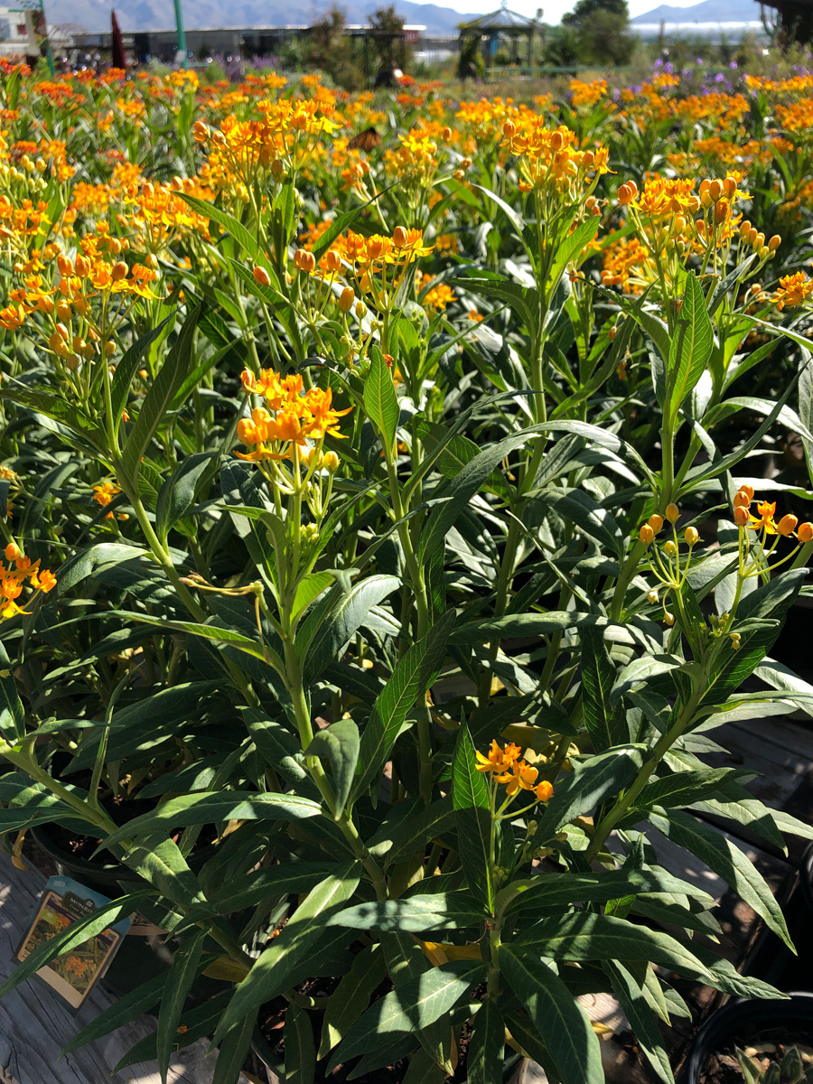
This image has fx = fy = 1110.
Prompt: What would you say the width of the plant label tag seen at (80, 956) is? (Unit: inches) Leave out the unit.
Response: 3.0

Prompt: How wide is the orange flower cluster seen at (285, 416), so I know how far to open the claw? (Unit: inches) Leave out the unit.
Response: 2.2

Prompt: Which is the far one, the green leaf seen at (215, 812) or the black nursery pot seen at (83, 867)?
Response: black nursery pot

